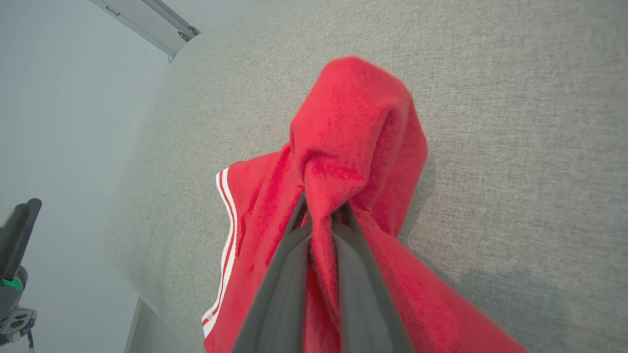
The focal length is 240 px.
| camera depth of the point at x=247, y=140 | 26 centimetres |
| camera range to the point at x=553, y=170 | 12 centimetres |
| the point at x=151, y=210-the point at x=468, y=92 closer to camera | The point at x=468, y=92 |
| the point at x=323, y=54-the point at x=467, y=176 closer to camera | The point at x=467, y=176 |
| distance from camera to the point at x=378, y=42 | 21 centimetres |
